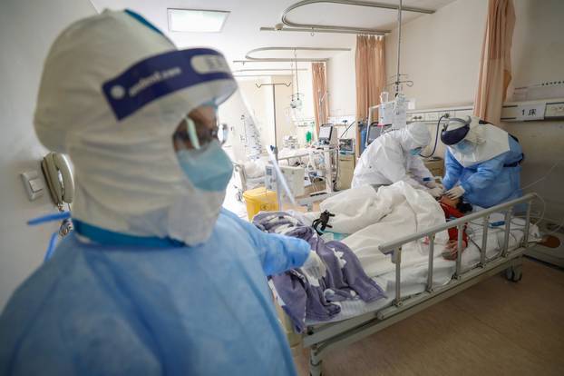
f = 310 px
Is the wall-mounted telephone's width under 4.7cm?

nope

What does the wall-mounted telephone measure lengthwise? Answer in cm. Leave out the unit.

16.5

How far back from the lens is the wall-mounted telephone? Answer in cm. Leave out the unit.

97.4

